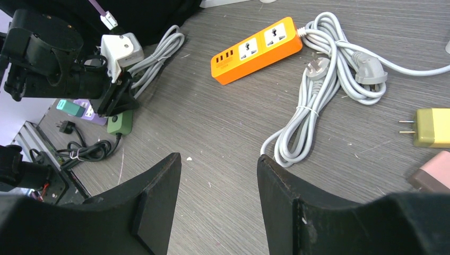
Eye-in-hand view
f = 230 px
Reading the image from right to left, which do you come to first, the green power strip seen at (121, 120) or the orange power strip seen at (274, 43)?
The orange power strip.
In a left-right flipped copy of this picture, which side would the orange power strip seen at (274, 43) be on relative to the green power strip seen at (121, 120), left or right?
Left.
